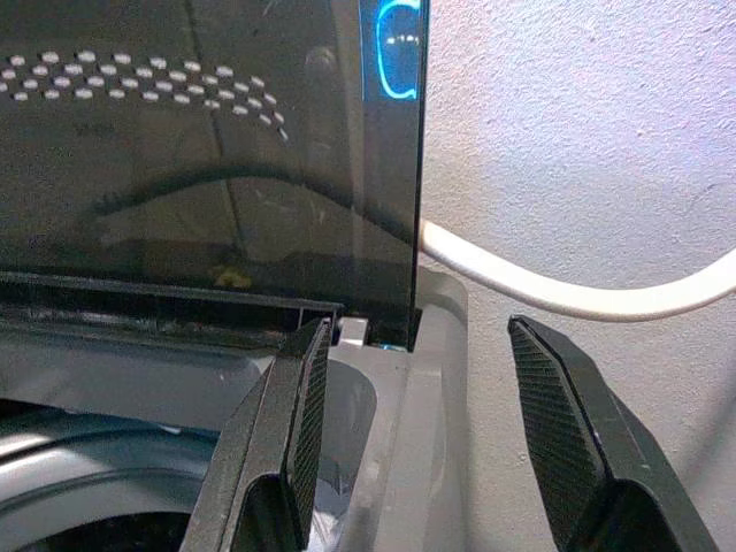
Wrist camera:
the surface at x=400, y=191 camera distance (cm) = 23
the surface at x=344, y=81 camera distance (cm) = 22
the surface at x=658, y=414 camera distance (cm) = 43
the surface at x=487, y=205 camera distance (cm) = 38
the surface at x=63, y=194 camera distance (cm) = 29
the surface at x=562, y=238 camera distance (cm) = 38
